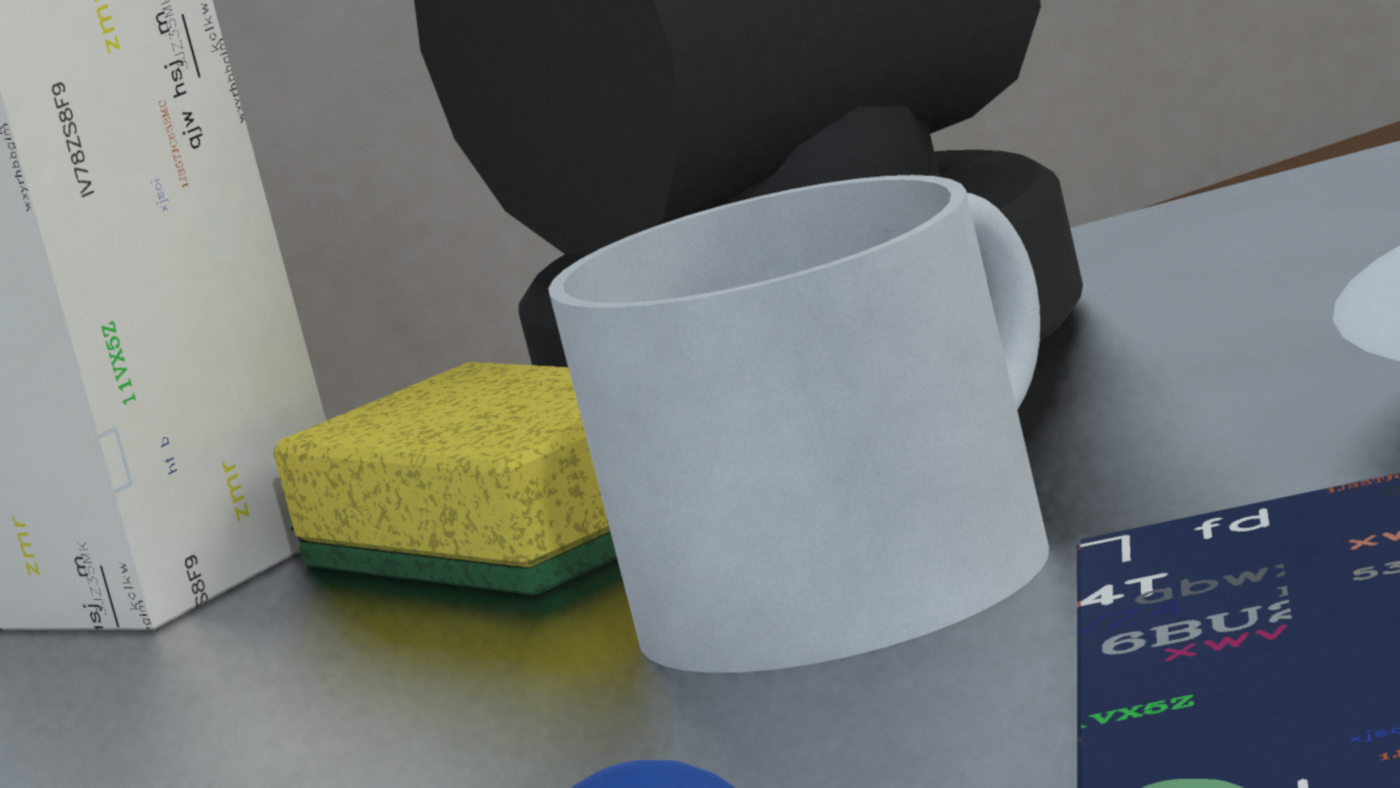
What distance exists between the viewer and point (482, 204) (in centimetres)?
388.8

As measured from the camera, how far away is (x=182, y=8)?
102.3 cm

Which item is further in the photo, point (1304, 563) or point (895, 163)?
point (895, 163)

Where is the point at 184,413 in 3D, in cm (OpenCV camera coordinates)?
(-11.8, 0.4, 102.0)

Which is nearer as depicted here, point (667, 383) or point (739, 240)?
point (667, 383)

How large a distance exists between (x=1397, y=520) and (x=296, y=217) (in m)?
3.05

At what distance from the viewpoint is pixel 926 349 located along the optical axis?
862 millimetres

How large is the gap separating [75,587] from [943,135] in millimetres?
3066

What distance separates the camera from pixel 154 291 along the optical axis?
101.4cm

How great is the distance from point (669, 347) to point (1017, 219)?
22.1cm

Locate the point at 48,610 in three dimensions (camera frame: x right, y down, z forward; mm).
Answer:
(-151, 50, 1030)

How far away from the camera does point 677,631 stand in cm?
88.0

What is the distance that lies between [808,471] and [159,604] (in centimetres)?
21.4

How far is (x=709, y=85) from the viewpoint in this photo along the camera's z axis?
102.2cm

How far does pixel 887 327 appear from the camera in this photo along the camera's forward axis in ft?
2.81

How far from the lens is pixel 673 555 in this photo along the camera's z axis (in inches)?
34.37
